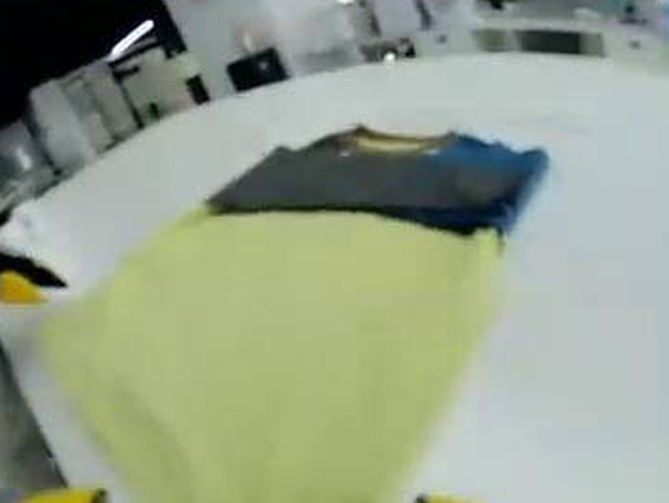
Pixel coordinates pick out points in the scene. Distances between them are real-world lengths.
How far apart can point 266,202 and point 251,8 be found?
9.295 feet

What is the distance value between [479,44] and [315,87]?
1.665 meters

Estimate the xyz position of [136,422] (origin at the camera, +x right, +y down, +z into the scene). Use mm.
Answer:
(-113, 99, 193)

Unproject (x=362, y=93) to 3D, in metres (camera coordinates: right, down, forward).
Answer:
(0.071, -0.337, 0.798)

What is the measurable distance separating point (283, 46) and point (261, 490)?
3.001 meters

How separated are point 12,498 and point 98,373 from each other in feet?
0.378

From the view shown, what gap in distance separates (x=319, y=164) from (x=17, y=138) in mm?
5894

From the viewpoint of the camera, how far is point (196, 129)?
106.0 centimetres

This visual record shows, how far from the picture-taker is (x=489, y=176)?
1.048 ft

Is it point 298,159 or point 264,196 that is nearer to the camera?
point 264,196

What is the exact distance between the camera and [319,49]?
2.730 meters

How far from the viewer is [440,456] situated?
143mm

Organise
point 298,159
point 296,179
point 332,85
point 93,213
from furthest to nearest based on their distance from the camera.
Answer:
point 332,85, point 93,213, point 298,159, point 296,179

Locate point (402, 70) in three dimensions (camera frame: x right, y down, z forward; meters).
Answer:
(0.195, -0.477, 0.960)

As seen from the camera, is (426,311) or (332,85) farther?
(332,85)

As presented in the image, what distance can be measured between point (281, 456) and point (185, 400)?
7.6 cm

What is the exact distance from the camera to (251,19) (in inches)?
102.22

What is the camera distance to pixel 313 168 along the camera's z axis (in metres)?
0.444

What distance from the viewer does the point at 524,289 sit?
0.213 meters

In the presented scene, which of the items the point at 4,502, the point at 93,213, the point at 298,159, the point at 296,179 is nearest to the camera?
the point at 4,502

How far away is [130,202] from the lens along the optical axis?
2.022 feet

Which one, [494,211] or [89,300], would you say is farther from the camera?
[89,300]

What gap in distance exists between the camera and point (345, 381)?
18.9 cm
